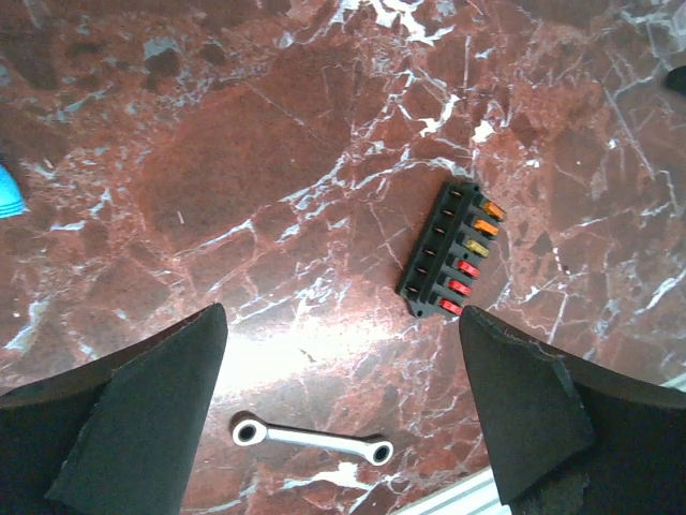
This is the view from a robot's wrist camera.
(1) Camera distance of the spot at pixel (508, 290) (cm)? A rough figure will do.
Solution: 38 cm
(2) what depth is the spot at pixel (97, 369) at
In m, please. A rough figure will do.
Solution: 0.09 m
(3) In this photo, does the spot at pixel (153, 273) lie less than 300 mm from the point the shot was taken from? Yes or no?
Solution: yes
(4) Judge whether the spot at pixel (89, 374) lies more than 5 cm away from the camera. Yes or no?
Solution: yes
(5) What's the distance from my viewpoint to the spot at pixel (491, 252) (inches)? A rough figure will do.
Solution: 14 in
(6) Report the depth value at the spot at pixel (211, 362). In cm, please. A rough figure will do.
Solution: 13 cm
